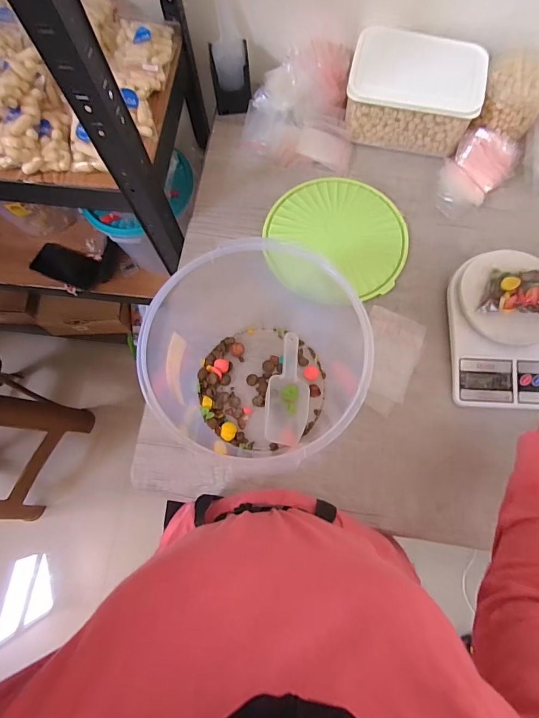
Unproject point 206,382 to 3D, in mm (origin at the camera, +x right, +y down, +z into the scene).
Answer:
(-83, 31, 514)

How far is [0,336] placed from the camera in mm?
1416

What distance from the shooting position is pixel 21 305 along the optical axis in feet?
3.943

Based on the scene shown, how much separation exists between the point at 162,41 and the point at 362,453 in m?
0.638

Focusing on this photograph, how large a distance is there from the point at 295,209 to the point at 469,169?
0.264m

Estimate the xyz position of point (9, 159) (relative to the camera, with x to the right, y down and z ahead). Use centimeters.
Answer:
(-34.1, -26.2, 50.9)

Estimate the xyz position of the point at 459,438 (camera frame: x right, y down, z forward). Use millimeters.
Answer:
(240, 100, 491)

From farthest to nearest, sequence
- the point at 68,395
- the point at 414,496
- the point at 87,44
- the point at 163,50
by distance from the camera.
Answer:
the point at 68,395, the point at 163,50, the point at 414,496, the point at 87,44

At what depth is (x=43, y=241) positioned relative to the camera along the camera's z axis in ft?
3.096

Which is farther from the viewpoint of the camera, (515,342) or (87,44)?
(515,342)

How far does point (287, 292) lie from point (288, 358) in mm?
95

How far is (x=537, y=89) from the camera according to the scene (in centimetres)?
54.0

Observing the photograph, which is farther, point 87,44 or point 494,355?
point 494,355

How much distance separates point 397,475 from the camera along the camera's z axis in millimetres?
490

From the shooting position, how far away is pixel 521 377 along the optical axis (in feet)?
1.635

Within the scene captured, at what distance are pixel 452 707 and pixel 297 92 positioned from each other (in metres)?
0.727

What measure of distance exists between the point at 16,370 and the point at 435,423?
1.466 m

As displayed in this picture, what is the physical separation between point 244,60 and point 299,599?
2.376 feet

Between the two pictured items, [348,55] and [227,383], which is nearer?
[227,383]

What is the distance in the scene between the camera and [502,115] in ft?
1.844

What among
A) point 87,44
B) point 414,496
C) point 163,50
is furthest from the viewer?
point 163,50

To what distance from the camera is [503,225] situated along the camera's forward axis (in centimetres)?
59.3

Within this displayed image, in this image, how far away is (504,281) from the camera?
48.8cm
